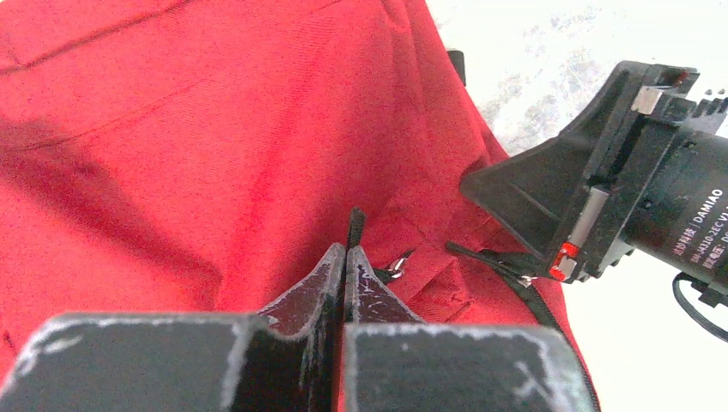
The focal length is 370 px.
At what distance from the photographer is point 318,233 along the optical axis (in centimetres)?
18.7

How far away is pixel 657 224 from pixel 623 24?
22.0 centimetres

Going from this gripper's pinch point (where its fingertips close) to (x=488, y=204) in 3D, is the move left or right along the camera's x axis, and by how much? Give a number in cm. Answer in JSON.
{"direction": "right", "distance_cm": 7.6}

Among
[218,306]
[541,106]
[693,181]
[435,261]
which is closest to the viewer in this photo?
[693,181]

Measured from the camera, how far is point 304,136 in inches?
7.15

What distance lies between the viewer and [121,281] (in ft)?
0.56

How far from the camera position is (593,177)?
152 millimetres

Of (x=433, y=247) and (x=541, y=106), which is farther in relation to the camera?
(x=541, y=106)

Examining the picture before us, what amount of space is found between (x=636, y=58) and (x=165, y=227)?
34.8 cm

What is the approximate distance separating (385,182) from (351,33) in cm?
7.8

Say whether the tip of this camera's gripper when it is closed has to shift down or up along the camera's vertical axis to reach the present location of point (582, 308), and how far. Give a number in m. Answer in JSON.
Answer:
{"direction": "down", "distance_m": 0.056}

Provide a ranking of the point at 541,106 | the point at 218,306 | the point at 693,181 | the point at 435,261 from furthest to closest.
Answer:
the point at 541,106 → the point at 435,261 → the point at 218,306 → the point at 693,181

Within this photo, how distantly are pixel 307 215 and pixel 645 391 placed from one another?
0.28 m

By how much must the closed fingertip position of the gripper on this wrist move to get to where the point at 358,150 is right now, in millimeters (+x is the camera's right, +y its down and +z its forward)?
(4, -47, 42)

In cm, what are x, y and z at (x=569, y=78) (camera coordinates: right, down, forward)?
(15.6, -9.8, 27.7)

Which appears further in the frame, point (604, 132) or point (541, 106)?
point (541, 106)

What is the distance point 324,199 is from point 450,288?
0.302 feet

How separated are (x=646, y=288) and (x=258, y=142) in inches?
11.50

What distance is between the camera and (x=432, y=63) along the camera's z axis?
0.20 meters

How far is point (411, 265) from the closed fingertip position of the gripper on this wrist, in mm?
71

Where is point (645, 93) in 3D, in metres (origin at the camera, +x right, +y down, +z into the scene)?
(0.099, -0.040, 0.128)

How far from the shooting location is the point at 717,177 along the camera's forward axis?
132 millimetres

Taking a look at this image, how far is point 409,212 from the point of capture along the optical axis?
216 millimetres

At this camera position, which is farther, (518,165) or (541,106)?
(541,106)

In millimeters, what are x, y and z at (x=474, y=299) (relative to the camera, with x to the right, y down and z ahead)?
(65, 53, 216)

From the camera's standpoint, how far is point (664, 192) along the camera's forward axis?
142mm

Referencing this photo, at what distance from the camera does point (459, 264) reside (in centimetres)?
22.0
